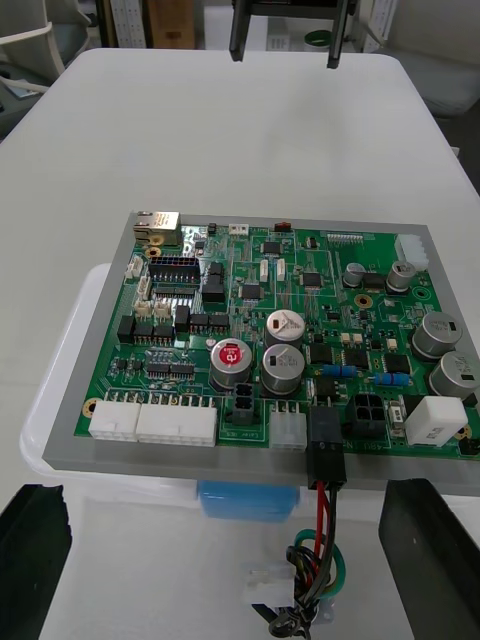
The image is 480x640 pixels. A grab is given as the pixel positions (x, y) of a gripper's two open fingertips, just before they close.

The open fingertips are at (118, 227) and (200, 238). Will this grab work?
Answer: Yes

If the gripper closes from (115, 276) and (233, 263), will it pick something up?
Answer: Yes

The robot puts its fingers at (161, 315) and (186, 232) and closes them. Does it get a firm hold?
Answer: No

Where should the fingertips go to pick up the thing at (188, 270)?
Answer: [[171, 289], [179, 252]]

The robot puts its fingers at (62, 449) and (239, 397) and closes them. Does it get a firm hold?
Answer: No

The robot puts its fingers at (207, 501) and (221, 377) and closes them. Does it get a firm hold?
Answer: No

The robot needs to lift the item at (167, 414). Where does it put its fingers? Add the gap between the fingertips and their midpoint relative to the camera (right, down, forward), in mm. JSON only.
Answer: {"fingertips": [[146, 471], [163, 388]], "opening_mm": 36, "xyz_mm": [-33, 45, 161]}

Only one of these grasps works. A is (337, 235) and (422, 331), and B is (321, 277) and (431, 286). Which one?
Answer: B

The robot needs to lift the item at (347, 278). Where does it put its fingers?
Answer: [[328, 274], [424, 285]]

